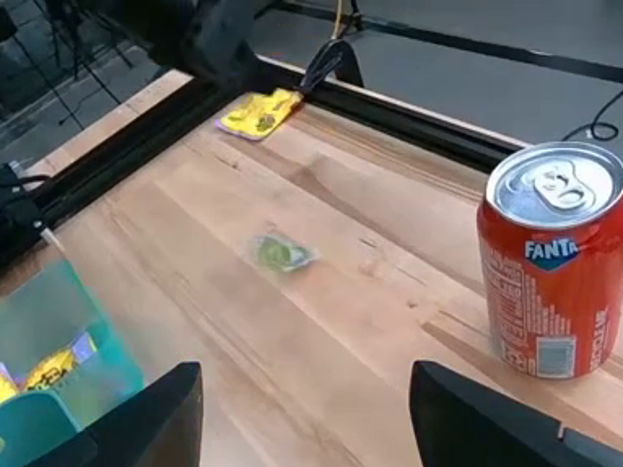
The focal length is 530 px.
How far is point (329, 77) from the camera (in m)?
0.574
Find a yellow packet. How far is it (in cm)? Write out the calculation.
Pixel: (256, 119)
Edges: (235, 135), (286, 91)
Size in the image = sqrt((286 - 235)**2 + (135 - 91)**2) = 67 px
True size ~ 7.8 cm
Distance from the camera = focal length * true size / size in the image = 530 * 7.8 / 67 = 61.7 cm
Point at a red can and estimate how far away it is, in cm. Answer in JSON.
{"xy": [558, 212], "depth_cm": 22.1}
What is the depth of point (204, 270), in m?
0.465
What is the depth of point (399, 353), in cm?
34.5
